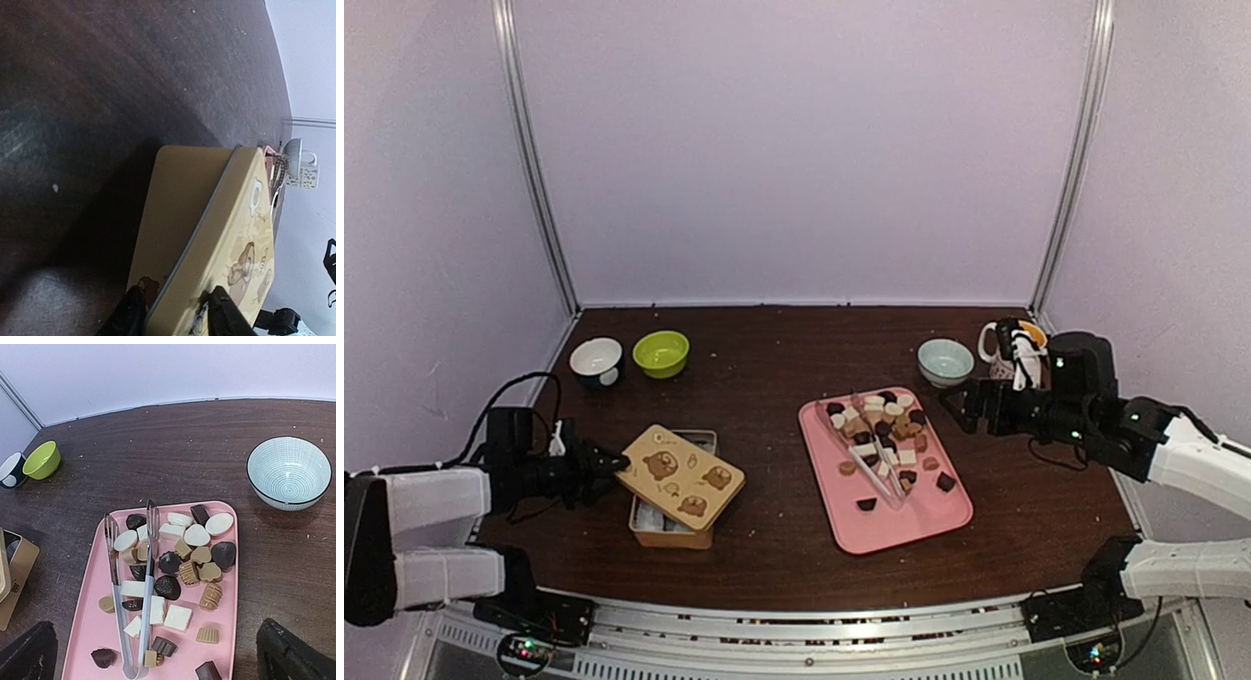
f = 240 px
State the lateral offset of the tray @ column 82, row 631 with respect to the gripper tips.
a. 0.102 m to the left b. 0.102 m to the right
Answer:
a.
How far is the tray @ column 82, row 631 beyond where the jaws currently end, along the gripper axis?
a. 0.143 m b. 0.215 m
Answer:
a.
